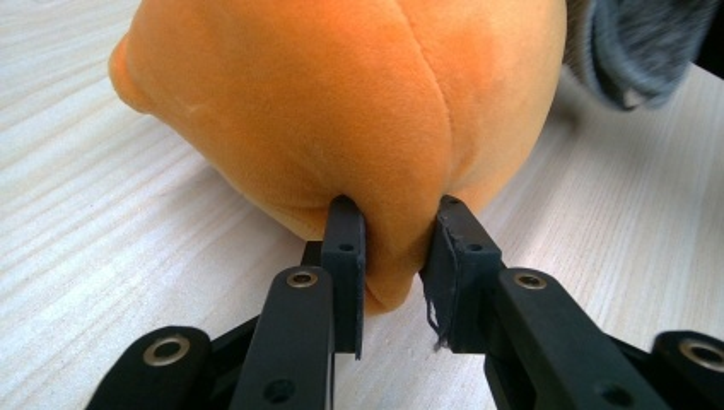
### Which lies at the greater depth: the point at (699, 151) or the point at (222, 125)?
the point at (699, 151)

### Which lies at the greater depth: the point at (17, 144) or the orange fabric @ (359, 120)?
the point at (17, 144)

### Which lies at the greater depth: the point at (149, 40) or the point at (200, 369)?
the point at (149, 40)

### Which lies at the greater depth: the point at (704, 154) or the point at (171, 363)?
the point at (704, 154)

